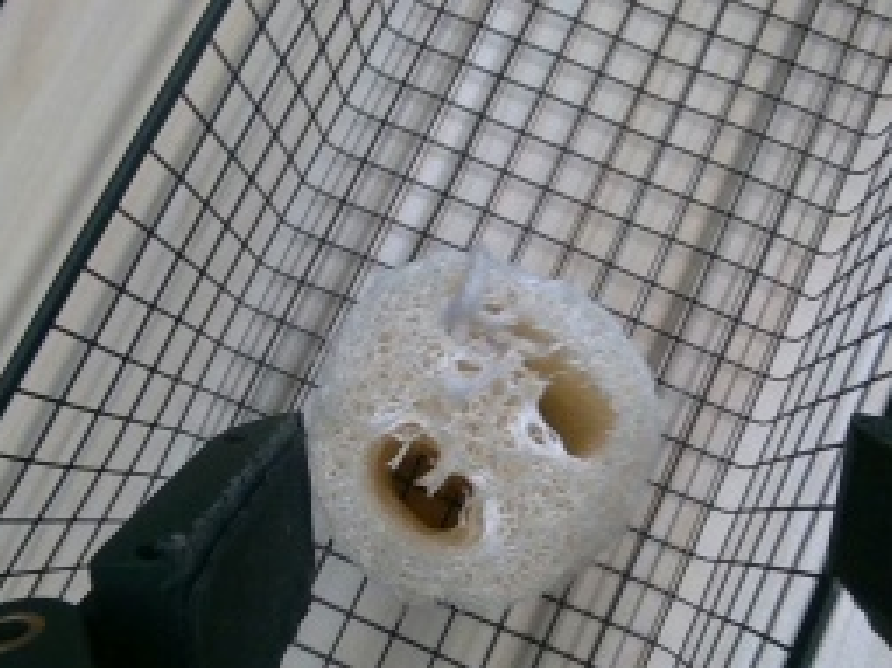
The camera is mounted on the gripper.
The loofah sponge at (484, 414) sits 13.0 cm from the camera.
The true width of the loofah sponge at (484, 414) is 5.8 cm.
